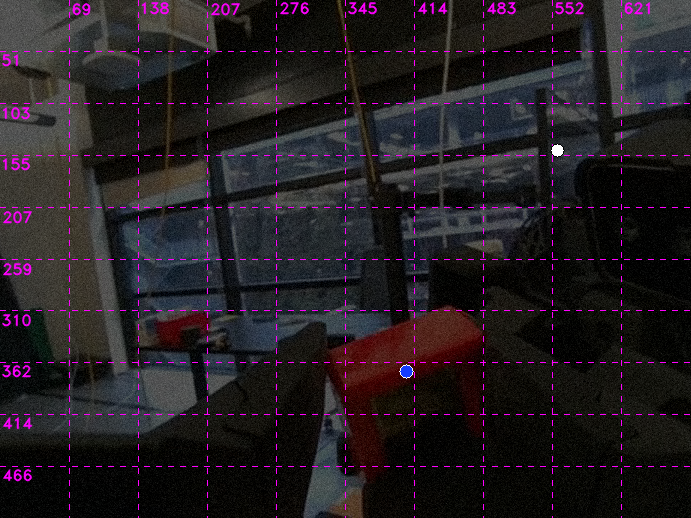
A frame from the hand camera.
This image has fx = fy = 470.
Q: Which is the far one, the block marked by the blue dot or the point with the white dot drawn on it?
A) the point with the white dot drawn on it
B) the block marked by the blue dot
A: A)
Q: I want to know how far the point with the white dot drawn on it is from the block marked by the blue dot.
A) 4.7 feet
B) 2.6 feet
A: B)
